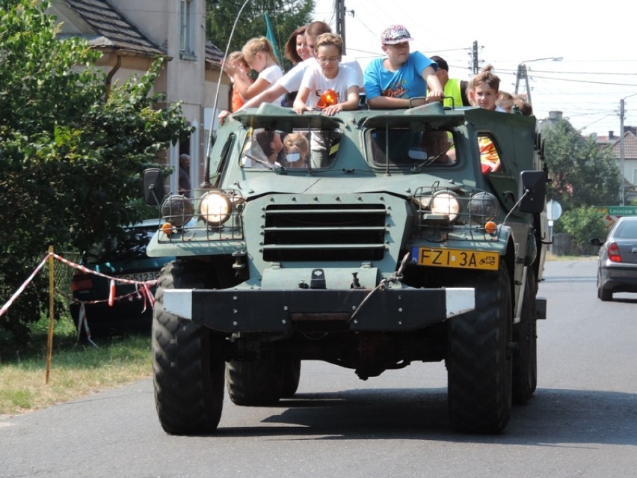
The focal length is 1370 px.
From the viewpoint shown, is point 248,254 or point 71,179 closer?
point 248,254

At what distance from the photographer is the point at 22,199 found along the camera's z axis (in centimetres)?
1540

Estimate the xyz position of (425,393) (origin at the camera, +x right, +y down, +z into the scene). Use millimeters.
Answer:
(867, 1254, 11188)

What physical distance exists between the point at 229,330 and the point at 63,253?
8.43 metres

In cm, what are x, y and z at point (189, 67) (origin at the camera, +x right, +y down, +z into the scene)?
(-302, -401, 3222)

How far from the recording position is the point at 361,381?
12078 millimetres

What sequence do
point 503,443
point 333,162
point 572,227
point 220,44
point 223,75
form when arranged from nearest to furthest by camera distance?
point 503,443
point 333,162
point 223,75
point 220,44
point 572,227

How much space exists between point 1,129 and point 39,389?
4.59 meters

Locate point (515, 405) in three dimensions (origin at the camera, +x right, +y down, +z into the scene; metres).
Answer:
(1.50, 1.27, 10.48)

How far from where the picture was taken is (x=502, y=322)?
26.6 feet

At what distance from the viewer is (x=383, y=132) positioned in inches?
377

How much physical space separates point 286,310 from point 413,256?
2.89 feet

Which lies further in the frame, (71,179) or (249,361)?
(71,179)

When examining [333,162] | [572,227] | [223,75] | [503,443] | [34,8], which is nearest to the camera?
[503,443]

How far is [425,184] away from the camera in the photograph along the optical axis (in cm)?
905

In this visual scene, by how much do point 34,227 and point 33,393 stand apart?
14.6ft

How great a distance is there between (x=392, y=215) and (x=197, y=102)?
81.8 feet

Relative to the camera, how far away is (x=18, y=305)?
15508 mm

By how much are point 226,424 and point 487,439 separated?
6.13 feet

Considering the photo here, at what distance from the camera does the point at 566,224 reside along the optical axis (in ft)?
255

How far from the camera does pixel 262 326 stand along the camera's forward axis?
7.89m

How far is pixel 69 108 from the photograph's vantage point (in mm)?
15562

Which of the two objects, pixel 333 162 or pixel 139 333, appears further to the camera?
pixel 139 333
